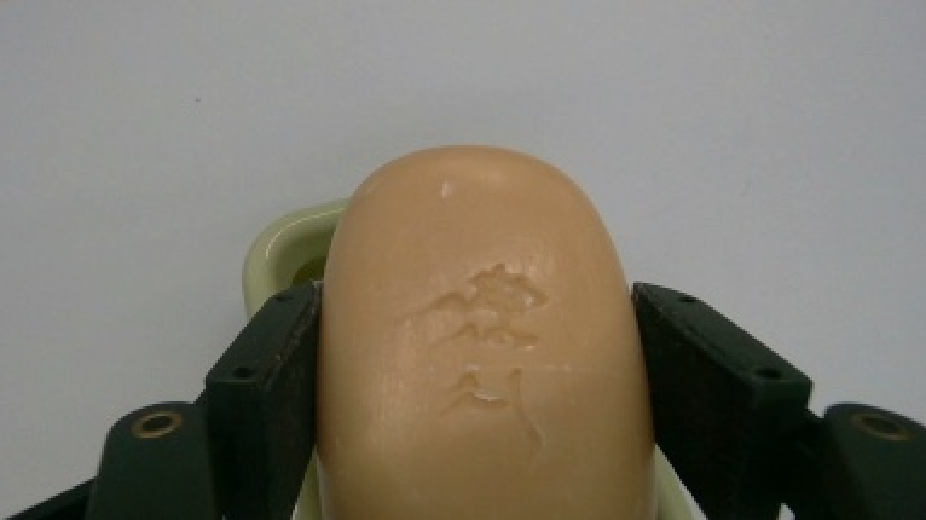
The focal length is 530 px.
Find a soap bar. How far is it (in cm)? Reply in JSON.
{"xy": [484, 441], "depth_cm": 7.2}
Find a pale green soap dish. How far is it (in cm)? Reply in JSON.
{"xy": [286, 257], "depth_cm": 14.3}
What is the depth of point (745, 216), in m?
0.183
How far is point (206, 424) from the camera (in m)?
0.067
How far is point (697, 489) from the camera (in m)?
0.077
